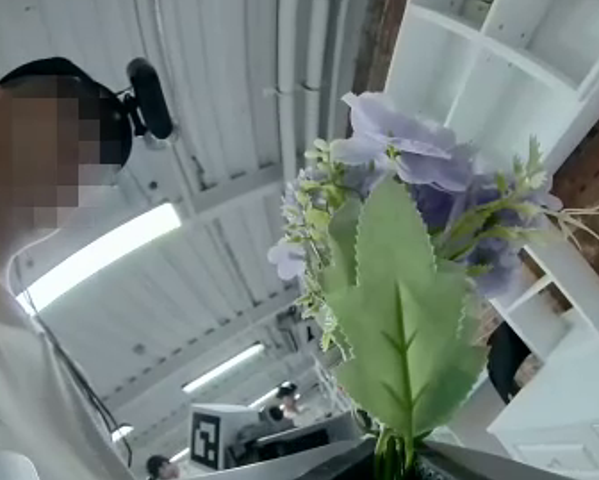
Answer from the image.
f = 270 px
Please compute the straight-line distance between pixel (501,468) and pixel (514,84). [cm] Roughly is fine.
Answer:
Around 108 cm, point to point.
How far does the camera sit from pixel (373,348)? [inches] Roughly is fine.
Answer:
Estimated at 3 in.
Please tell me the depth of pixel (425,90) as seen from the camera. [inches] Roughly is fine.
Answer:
About 40 in from the camera.
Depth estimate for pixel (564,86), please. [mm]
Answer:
Its depth is about 404 mm.
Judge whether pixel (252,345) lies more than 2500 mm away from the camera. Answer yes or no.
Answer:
yes
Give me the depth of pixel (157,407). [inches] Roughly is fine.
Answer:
Its depth is about 130 in.
